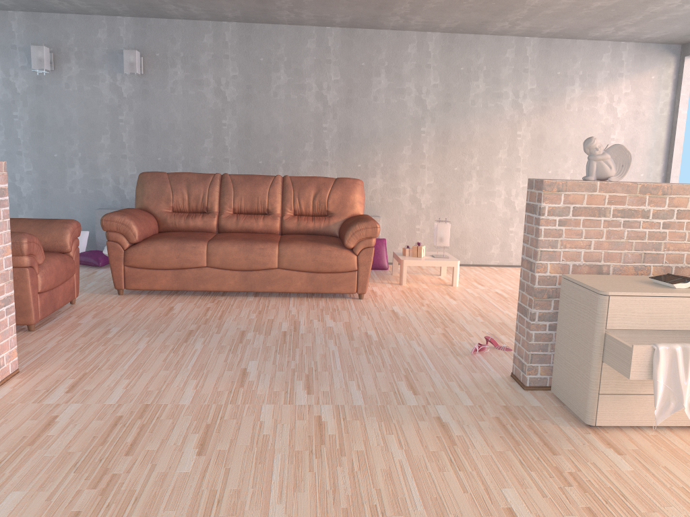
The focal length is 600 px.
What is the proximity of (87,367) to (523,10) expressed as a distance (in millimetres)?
4530

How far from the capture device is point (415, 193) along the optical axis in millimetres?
6499

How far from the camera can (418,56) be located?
247 inches

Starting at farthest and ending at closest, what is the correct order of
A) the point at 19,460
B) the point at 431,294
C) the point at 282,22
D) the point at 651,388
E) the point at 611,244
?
the point at 282,22 > the point at 431,294 > the point at 611,244 > the point at 651,388 > the point at 19,460

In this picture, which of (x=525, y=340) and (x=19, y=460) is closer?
(x=19, y=460)

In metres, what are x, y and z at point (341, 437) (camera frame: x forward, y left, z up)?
(2.44, 0.01, -0.73)

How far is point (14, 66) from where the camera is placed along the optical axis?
237 inches

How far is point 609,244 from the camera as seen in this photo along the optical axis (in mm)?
2928

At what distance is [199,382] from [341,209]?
2749 millimetres

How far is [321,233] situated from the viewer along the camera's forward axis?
5339 millimetres

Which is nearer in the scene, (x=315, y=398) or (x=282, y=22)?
(x=315, y=398)

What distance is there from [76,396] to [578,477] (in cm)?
218

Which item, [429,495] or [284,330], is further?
[284,330]

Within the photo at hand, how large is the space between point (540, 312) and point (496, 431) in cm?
71

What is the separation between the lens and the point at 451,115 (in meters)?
6.39

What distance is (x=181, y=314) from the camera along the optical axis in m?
4.24

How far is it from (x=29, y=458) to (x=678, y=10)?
5682 mm

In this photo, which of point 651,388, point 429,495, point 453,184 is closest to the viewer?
point 429,495

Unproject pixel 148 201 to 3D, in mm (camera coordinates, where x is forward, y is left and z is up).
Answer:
(5300, 1742, 505)

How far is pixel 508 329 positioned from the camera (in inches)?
163

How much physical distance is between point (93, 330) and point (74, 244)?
867mm

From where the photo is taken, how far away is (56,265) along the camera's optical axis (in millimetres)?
3957

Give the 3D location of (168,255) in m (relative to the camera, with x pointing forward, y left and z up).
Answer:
(4.67, 1.38, 0.02)
